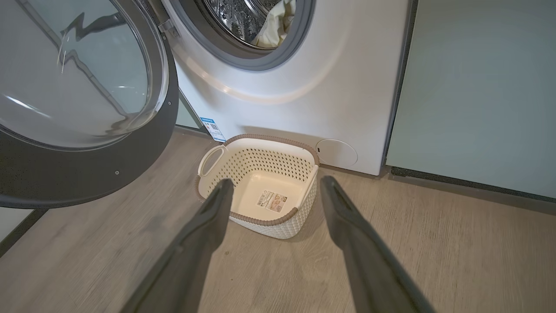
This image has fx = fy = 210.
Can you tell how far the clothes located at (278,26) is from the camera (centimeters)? 50.0cm
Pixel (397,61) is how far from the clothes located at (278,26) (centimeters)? 30.4cm
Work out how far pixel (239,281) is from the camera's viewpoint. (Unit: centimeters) 49.1cm
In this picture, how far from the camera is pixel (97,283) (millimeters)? 583mm
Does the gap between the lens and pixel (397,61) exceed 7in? yes
